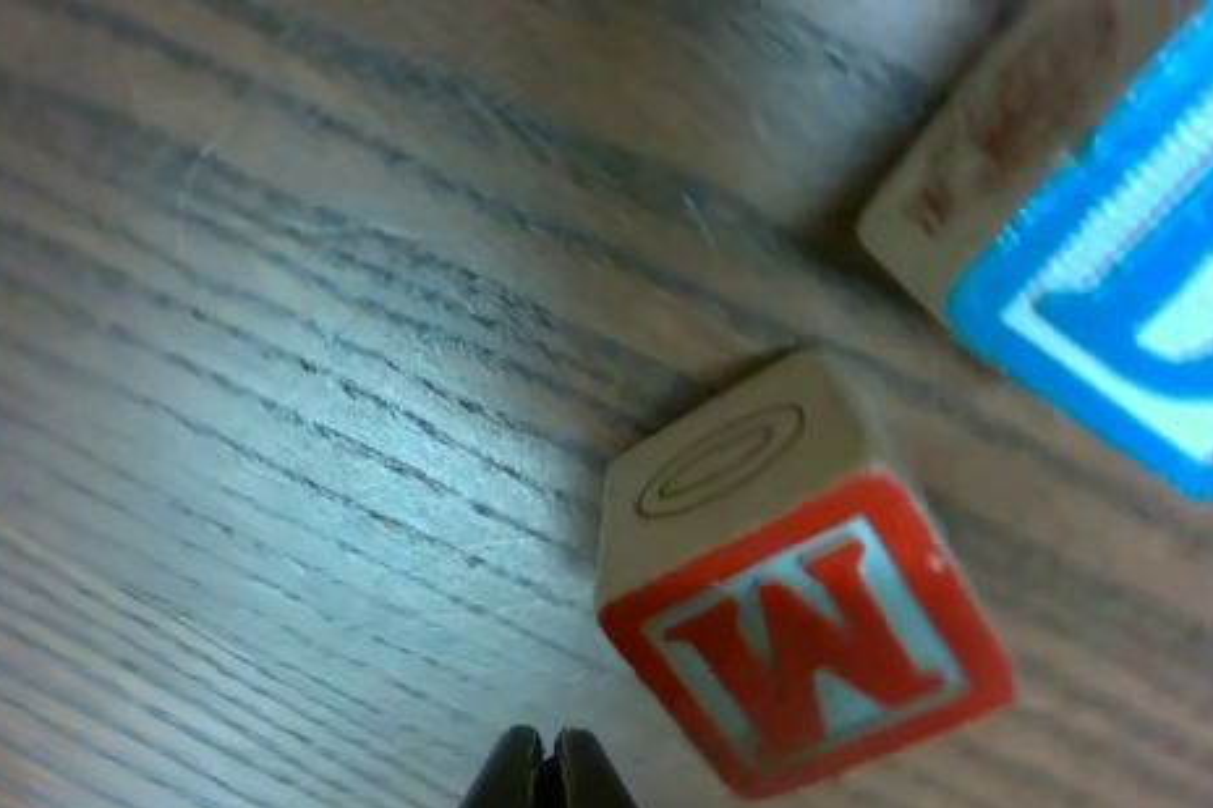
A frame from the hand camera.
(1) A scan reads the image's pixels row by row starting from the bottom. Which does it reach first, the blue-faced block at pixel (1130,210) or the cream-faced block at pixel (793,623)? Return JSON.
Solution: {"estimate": "the cream-faced block"}
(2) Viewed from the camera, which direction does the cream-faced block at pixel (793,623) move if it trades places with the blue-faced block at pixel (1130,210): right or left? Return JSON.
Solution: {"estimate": "right"}
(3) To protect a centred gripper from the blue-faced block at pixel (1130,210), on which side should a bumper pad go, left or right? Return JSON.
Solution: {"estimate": "right"}
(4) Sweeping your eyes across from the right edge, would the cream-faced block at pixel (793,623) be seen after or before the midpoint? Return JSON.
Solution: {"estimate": "before"}
